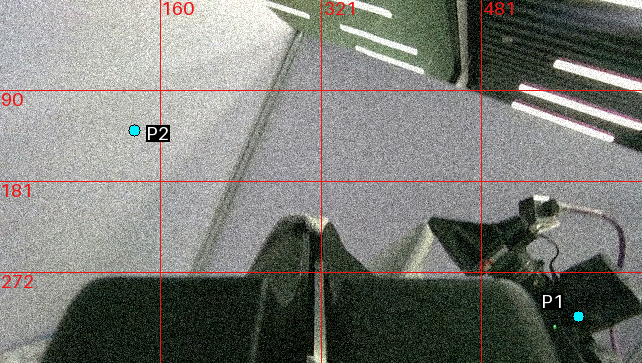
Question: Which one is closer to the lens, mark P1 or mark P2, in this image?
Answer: mark P1

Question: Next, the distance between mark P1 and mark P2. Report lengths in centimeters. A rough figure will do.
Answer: about 82 centimeters

